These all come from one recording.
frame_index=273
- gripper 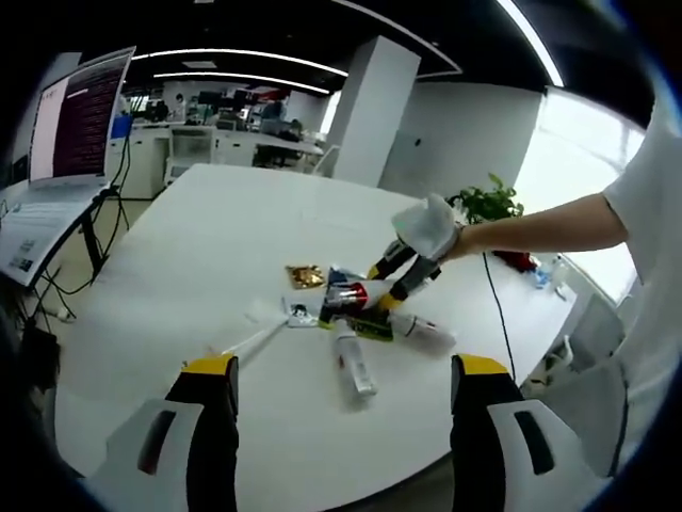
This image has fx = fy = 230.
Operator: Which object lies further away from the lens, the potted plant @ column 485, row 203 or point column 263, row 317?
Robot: The more distant is the potted plant @ column 485, row 203.
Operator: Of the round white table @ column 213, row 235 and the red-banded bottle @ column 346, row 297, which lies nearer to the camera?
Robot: the red-banded bottle
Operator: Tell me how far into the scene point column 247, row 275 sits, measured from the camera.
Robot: Estimated at 35.5 cm.
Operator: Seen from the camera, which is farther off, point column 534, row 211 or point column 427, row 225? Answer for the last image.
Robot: The more distant is point column 534, row 211.
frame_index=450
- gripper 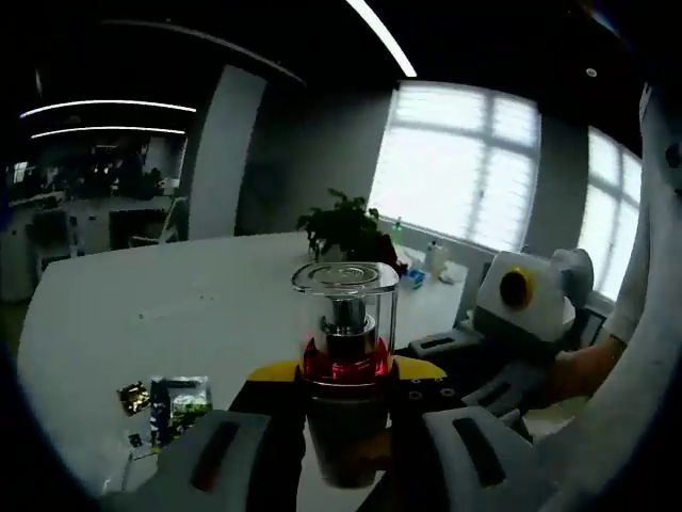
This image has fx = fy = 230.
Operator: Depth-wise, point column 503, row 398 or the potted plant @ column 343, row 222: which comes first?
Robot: Point column 503, row 398 sits closer.
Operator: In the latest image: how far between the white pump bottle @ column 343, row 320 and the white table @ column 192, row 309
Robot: Close to 59.1 cm.
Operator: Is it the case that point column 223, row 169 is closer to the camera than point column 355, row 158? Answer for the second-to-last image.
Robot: yes
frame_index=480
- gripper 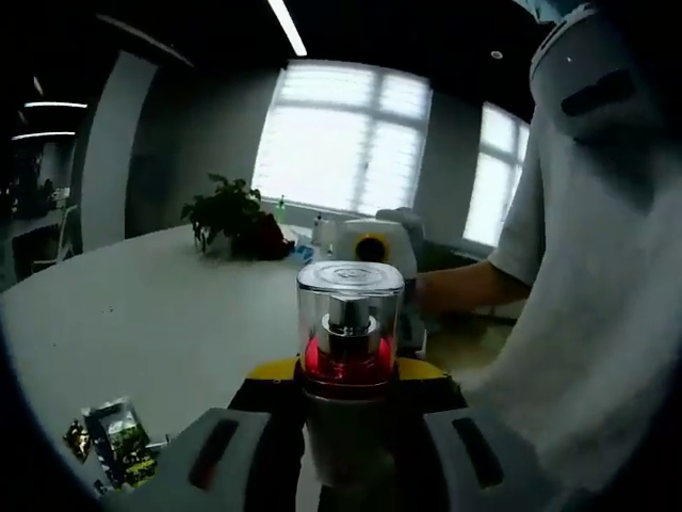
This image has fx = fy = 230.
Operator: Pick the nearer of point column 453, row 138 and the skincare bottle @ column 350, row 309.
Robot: Should be the skincare bottle @ column 350, row 309.
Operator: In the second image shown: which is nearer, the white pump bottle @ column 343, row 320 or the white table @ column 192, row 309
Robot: The white pump bottle sits closer.
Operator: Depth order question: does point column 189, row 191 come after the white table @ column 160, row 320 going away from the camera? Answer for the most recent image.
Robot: yes
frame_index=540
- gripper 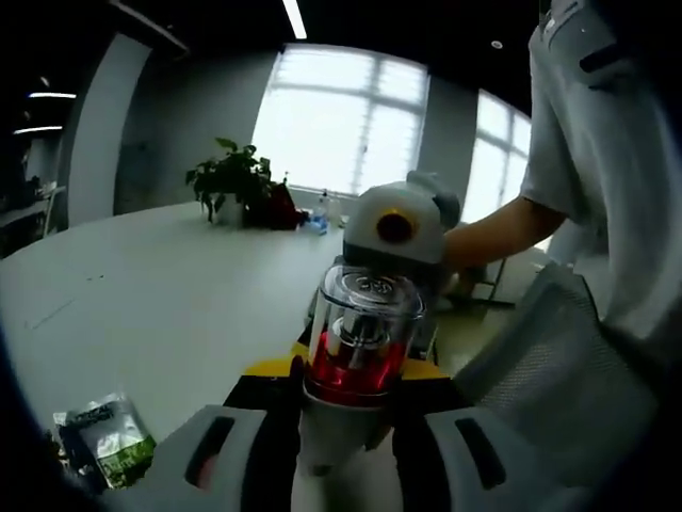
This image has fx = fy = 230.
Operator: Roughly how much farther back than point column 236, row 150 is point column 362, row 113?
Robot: 128.5 cm, approximately.
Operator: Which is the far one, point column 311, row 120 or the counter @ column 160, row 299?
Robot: Point column 311, row 120 is deeper.
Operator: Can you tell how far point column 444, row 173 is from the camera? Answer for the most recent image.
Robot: Point column 444, row 173 sits about 222.0 cm away.
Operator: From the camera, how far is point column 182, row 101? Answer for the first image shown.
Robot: Depth: 302.1 cm.
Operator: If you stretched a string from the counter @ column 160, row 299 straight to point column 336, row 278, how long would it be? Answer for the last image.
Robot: 35.1 cm or so.
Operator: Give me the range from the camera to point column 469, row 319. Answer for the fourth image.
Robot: 210.2 cm or so.
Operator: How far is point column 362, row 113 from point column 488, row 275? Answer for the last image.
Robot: Best guess: 231.1 cm.
